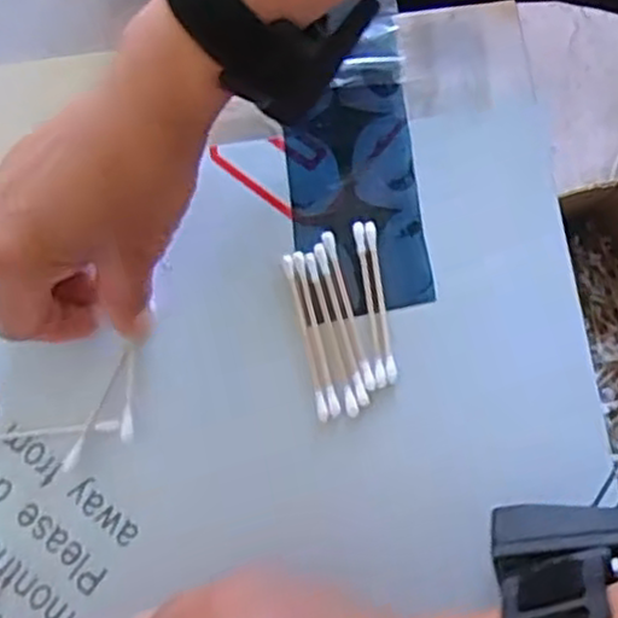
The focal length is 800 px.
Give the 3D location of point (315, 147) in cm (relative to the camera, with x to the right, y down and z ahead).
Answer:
(0.3, -7.8, 38.4)

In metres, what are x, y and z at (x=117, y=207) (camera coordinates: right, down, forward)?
(-0.069, -0.039, 0.306)

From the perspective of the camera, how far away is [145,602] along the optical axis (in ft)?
1.212

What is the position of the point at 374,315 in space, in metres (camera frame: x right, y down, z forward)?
(0.031, 0.001, 0.372)

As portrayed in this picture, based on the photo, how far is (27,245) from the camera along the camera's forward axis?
30.9 centimetres

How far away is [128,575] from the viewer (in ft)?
1.219

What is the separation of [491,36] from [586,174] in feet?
1.622

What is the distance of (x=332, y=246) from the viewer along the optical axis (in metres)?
0.374

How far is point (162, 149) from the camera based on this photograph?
0.981ft

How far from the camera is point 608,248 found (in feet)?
2.475

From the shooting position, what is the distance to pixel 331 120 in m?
0.382

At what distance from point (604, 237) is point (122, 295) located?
1.829 ft

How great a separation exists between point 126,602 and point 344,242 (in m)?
0.168

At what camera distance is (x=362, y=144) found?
38.2 centimetres

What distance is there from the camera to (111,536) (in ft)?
1.230

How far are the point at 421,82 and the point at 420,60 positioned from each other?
0.012 metres

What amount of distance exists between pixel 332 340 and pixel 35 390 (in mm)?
129

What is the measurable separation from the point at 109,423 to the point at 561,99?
64.0cm
